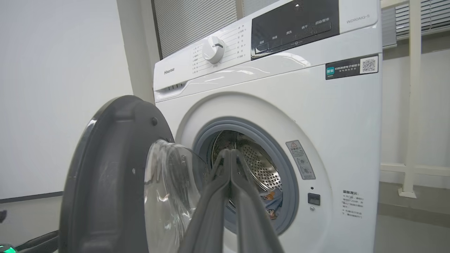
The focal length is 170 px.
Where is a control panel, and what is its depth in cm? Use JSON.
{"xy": [295, 28], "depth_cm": 29.5}
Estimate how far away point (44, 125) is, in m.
1.21
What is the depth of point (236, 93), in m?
0.39
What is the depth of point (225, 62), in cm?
38.8
